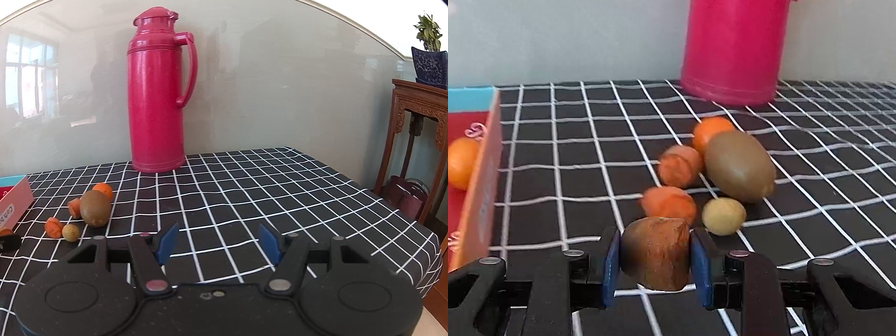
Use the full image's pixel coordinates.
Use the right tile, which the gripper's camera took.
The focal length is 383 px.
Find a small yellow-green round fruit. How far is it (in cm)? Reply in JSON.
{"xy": [724, 216], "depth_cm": 23.4}
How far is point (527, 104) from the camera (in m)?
0.412
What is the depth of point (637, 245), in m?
0.131
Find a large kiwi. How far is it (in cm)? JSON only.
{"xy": [739, 166], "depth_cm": 26.5}
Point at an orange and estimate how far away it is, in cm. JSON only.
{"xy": [461, 162], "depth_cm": 24.3}
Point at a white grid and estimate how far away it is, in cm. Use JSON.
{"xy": [860, 149], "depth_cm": 38.1}
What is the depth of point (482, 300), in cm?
7.3
